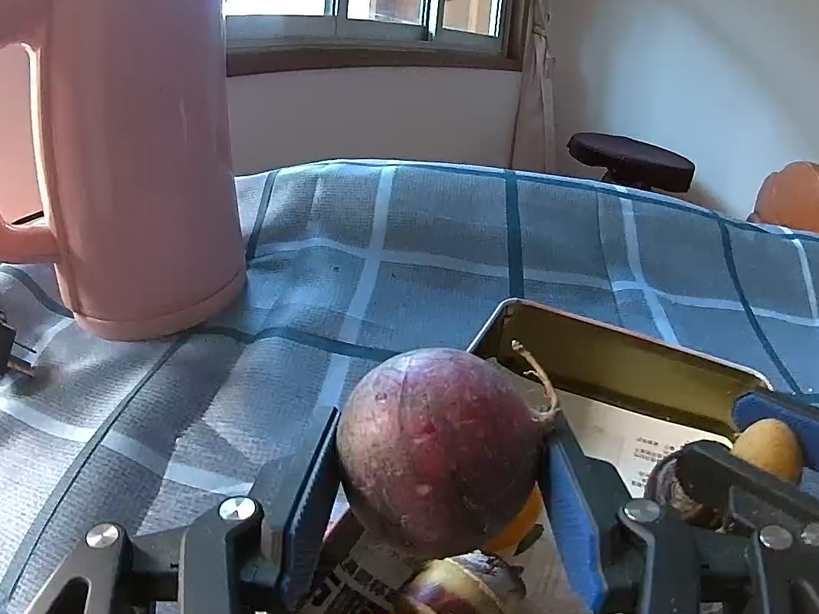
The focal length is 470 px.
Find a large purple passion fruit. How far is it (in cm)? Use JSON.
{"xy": [431, 458], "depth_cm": 9.0}
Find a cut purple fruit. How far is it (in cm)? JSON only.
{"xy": [462, 593], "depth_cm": 11.7}
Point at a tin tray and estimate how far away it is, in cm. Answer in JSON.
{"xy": [623, 370], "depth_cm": 23.6}
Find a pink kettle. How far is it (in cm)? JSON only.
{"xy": [138, 143], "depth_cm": 21.4}
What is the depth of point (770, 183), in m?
1.63
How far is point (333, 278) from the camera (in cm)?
31.9
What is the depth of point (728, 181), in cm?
211.4
